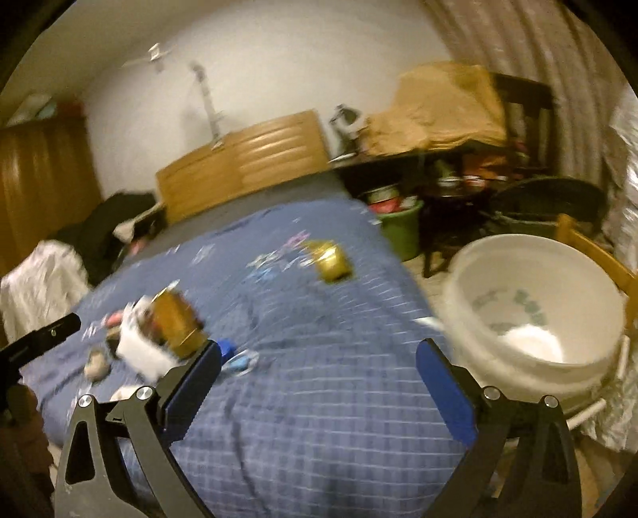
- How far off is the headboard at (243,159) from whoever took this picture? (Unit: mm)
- Around 1735 mm
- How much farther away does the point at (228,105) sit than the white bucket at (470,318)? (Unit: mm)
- Around 1362 mm
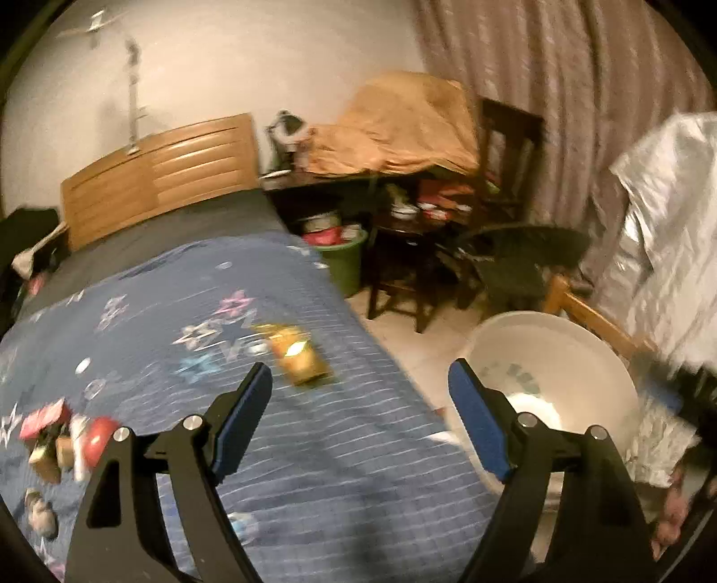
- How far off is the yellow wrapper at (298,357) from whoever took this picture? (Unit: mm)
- Around 287 mm
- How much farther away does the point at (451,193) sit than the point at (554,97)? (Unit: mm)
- Around 542 mm
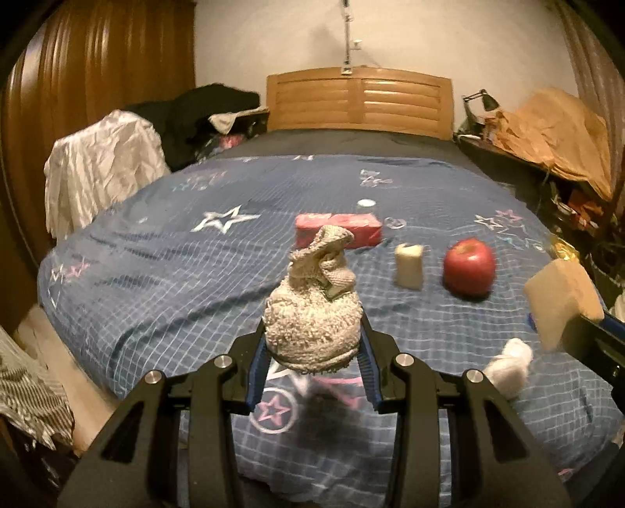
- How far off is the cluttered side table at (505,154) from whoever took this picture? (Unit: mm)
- Around 939 mm
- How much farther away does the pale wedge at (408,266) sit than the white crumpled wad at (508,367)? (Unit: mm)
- Around 138 mm
